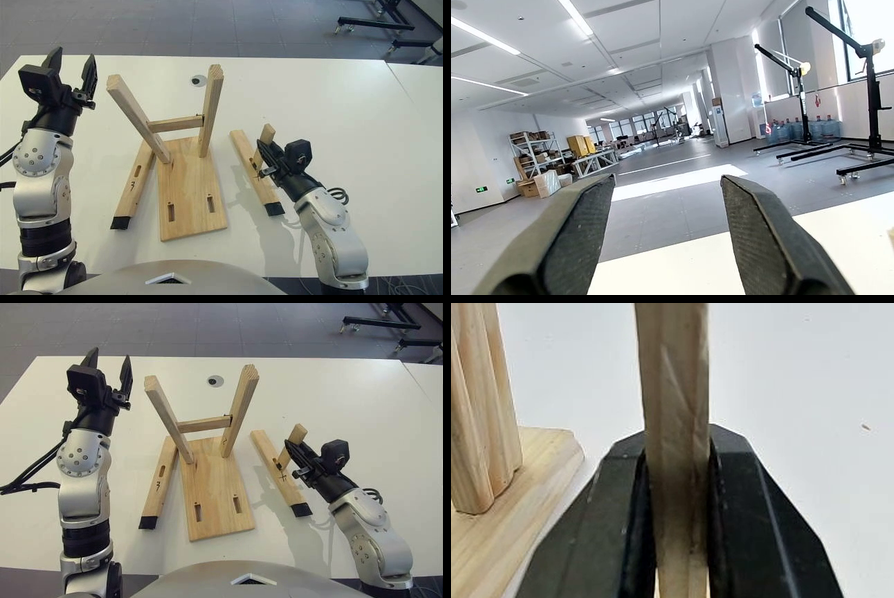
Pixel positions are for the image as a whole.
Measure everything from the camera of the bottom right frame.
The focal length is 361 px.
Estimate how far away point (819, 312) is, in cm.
37.6
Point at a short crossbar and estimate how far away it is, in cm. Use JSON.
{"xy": [675, 411], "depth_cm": 6.7}
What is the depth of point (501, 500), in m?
0.184
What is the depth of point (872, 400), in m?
0.254
